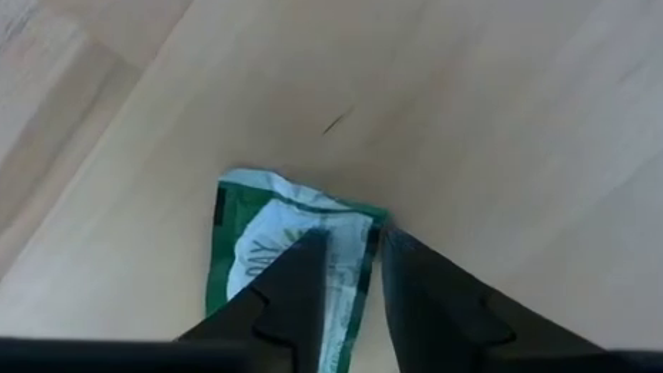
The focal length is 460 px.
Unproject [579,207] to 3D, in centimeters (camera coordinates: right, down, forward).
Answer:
(5.0, 0.4, 9.6)

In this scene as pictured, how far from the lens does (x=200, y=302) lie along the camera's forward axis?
0.105m

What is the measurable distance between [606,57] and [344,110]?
48mm

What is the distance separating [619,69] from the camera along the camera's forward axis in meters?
0.086

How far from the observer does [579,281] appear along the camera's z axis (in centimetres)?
10.3

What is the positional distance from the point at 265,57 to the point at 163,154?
0.029 meters

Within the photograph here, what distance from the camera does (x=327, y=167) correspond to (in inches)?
3.65

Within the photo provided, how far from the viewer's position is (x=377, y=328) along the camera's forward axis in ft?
0.344

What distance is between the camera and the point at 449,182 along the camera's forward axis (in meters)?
0.094

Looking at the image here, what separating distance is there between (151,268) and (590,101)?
9.5 cm

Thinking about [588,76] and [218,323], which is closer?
[218,323]

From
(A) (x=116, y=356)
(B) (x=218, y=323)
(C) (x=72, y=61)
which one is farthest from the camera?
(C) (x=72, y=61)

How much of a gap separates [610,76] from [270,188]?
6.7 centimetres

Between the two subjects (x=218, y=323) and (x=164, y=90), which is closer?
(x=218, y=323)

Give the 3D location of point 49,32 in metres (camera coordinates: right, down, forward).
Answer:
(-0.053, -0.029, 0.082)

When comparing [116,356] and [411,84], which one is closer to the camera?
[116,356]

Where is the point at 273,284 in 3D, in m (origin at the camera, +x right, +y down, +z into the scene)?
(-0.010, 0.016, 0.075)

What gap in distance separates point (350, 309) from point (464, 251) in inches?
1.08

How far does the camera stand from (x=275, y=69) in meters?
0.085

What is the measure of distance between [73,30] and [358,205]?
6.5 cm

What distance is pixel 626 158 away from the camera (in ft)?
0.304

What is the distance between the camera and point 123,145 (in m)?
0.090

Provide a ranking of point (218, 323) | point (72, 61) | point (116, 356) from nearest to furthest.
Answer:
point (116, 356)
point (218, 323)
point (72, 61)
